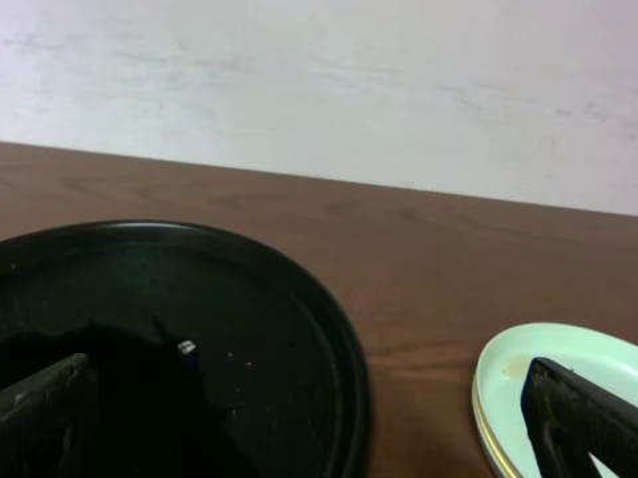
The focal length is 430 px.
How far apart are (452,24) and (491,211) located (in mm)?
241

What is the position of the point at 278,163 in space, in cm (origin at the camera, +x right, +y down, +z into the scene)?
(-5.8, -10.6, 61.0)

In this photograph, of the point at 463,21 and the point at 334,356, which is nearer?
the point at 334,356

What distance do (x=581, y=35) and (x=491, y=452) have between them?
488 mm

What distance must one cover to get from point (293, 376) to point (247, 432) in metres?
0.052

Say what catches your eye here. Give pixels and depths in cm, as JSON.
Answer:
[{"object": "yellow rim beneath", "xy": [493, 448], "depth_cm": 26.8}]

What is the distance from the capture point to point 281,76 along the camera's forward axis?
54.8 centimetres

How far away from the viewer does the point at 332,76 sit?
54.6cm

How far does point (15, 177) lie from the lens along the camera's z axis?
20.61 inches

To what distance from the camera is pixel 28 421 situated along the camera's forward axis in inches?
2.84

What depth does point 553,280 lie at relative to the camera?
1.500ft

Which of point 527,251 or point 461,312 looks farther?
point 527,251

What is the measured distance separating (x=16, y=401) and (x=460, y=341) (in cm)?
34.1

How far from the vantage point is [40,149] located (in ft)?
1.980

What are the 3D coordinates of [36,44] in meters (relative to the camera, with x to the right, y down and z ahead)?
(-0.364, -0.251, 0.538)

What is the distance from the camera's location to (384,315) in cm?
38.0

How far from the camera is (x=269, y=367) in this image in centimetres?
31.1

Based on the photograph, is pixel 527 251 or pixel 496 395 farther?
pixel 527 251
